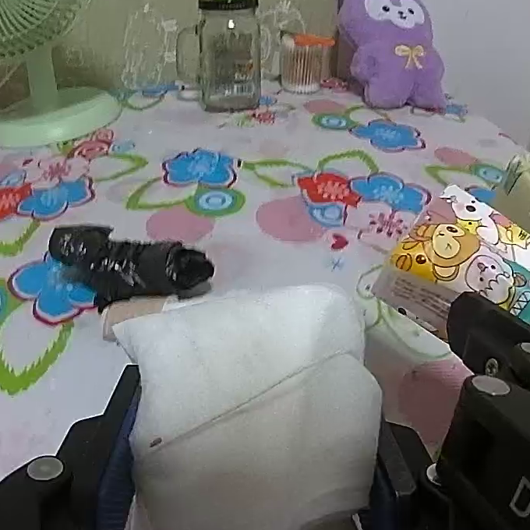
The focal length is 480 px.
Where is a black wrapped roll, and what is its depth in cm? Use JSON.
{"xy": [131, 261], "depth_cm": 29.1}
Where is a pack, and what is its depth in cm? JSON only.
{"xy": [493, 273], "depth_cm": 13.0}
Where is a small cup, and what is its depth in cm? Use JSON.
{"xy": [306, 66], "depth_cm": 62.2}
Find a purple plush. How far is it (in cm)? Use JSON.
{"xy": [392, 39], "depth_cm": 57.0}
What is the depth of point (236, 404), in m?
0.10
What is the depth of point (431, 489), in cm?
7.1
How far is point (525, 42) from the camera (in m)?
0.71
